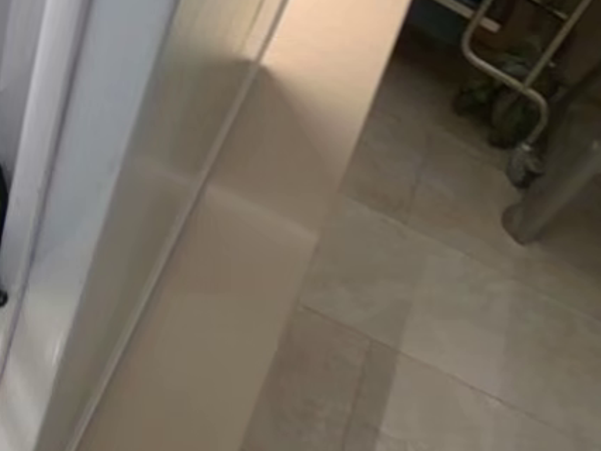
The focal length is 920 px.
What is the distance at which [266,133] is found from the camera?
1.647 feet

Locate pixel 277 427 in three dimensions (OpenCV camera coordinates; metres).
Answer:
(-0.038, 0.322, 1.447)

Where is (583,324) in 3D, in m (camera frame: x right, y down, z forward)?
(0.584, 0.206, 1.899)

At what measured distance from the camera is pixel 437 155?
203.7 cm

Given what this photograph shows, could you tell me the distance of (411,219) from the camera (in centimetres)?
187.6

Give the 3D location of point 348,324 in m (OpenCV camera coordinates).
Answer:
(0.084, 0.178, 1.641)

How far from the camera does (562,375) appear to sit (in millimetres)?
1789

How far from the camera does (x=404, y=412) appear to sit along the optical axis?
157.1 cm

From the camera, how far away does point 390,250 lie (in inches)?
70.84

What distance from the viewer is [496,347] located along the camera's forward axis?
175.6cm

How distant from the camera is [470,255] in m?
1.880

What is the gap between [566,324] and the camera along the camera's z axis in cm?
188.1
